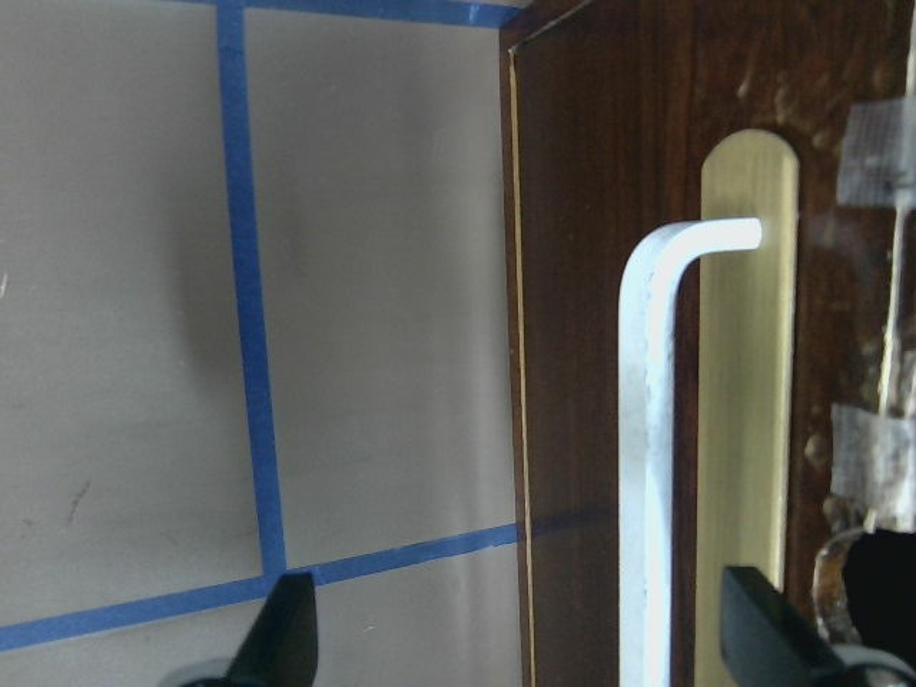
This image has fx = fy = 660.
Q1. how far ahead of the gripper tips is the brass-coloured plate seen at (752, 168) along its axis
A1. About 0.009 m along the axis.

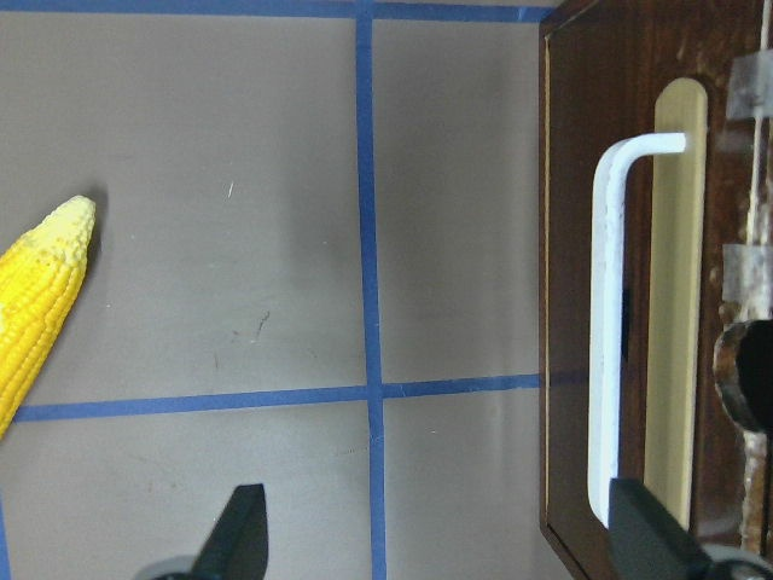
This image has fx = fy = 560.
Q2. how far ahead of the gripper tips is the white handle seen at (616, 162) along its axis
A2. About 0.063 m along the axis.

